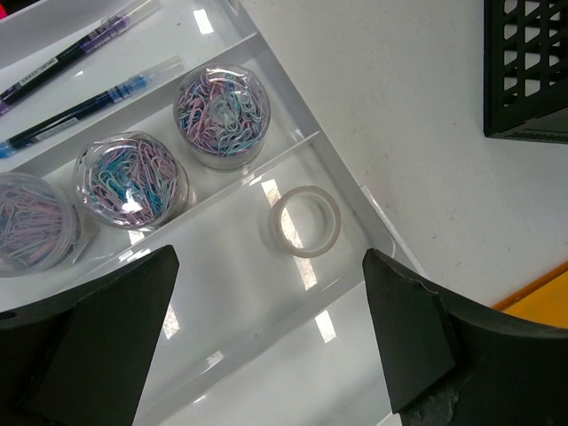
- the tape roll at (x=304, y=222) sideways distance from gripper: right: 2.1 cm
